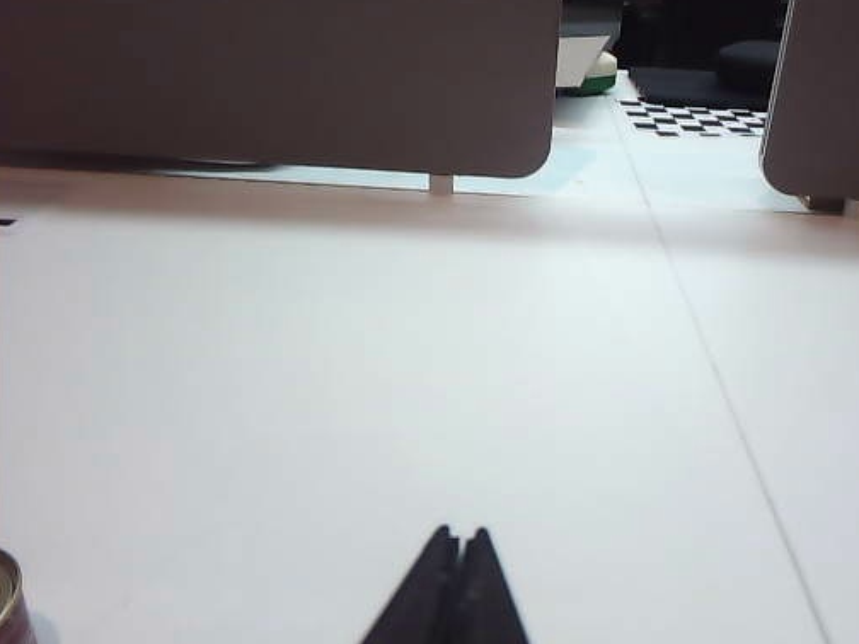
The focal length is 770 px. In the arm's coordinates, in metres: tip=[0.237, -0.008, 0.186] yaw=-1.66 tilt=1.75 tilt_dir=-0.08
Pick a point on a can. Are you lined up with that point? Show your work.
Can: pixel (4, 638)
Going straight down, the gripper lands: below the picture
Gap right in the picture: about -0.153 m
Gap up in the picture: about 0.105 m
Picture right, in the arm's axes = (cos(yaw), sin(yaw)) = (cos(-1.66), sin(-1.66)) = (-0.089, -0.996)
Picture up, in the arm's axes = (-sin(yaw), cos(yaw)) = (0.996, -0.089)
Move = gap right * picture right + gap up * picture up = -0.153 * (-0.089, -0.996) + 0.105 * (0.996, -0.089) = (0.118, 0.143) m
Target = tip + move = (0.237, -0.008) + (0.118, 0.143) = (0.355, 0.135) m
Length of the move = sqrt(0.118^2 + 0.143^2) = 0.185 m
Lined up (within 0.02 m)? 0.185 >= 0.02, so no
